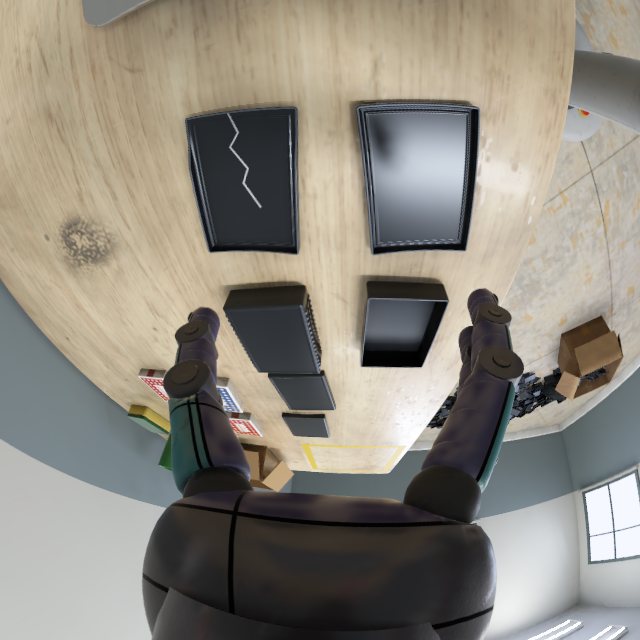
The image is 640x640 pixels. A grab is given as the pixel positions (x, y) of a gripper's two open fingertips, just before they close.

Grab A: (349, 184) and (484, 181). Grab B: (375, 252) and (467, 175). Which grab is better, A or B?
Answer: A

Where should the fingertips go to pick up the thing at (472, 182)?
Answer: [[347, 185], [486, 183]]

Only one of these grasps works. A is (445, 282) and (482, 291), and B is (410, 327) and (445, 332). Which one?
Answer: B

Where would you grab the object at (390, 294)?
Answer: [[418, 324], [443, 325]]

